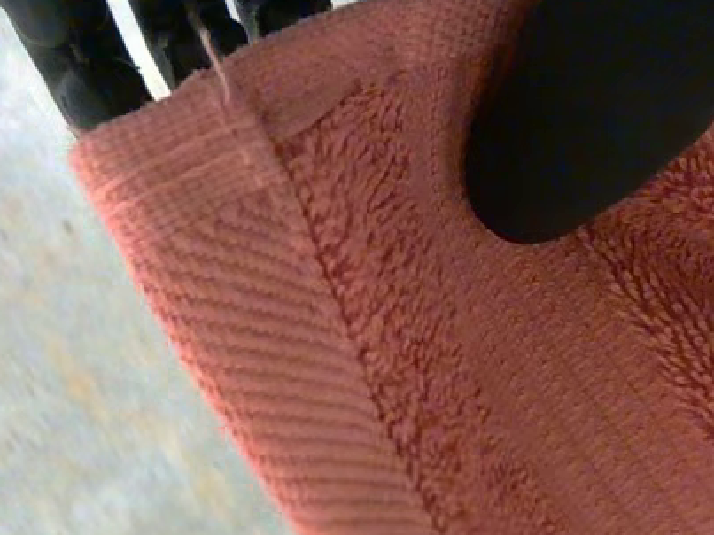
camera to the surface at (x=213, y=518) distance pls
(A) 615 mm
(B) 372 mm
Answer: (A)
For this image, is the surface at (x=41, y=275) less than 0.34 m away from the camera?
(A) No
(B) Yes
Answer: (A)
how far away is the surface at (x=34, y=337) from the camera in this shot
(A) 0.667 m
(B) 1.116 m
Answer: (A)
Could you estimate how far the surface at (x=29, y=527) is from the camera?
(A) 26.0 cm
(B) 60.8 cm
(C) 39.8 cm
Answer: (B)
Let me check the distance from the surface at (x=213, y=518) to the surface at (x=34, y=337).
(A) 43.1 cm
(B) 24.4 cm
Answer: (B)
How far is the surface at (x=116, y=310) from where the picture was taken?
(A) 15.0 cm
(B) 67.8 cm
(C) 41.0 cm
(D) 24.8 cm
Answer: (B)
